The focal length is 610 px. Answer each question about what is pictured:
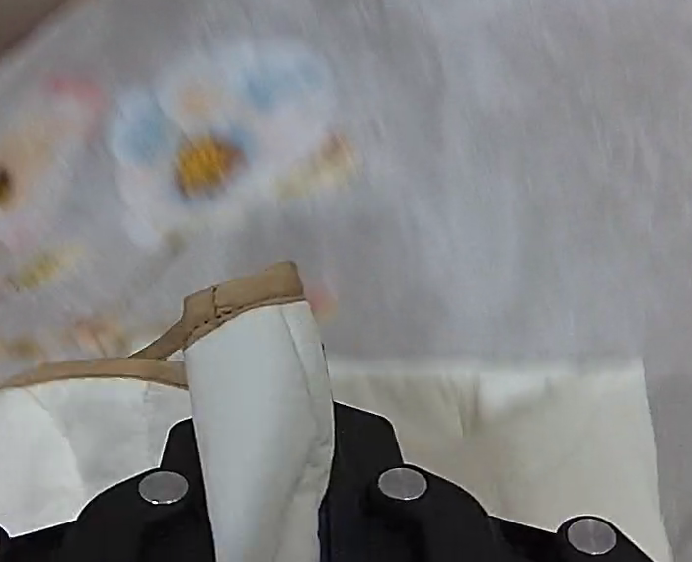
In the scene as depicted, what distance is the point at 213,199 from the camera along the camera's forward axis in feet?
1.24

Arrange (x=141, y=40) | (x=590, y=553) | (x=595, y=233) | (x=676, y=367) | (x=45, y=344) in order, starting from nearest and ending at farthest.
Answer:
(x=590, y=553), (x=676, y=367), (x=595, y=233), (x=45, y=344), (x=141, y=40)

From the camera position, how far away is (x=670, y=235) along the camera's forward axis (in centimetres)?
24.2

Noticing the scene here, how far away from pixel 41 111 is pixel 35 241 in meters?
0.12

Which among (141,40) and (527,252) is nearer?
(527,252)

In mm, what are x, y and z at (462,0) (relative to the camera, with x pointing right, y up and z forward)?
(76, 172, 350)

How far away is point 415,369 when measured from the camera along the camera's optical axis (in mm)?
267

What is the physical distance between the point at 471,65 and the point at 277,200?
0.14m

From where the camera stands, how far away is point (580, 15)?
1.038 feet

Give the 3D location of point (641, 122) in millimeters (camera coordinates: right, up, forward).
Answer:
(149, 74, 274)

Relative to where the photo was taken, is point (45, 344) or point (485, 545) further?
point (45, 344)

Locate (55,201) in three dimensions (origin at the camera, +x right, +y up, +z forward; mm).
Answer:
(-226, 59, 439)

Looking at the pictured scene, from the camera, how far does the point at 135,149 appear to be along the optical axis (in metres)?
0.42

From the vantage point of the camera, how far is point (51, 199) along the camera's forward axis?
1.448 feet

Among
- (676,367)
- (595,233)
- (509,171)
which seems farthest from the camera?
(509,171)

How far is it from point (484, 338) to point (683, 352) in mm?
87

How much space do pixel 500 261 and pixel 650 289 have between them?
0.07 metres

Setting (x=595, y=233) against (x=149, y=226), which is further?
(x=149, y=226)

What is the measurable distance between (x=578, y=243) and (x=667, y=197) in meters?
0.05

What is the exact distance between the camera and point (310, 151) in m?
0.36

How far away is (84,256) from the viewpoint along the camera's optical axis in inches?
15.98

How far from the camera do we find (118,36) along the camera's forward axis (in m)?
0.47

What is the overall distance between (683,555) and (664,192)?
0.16m
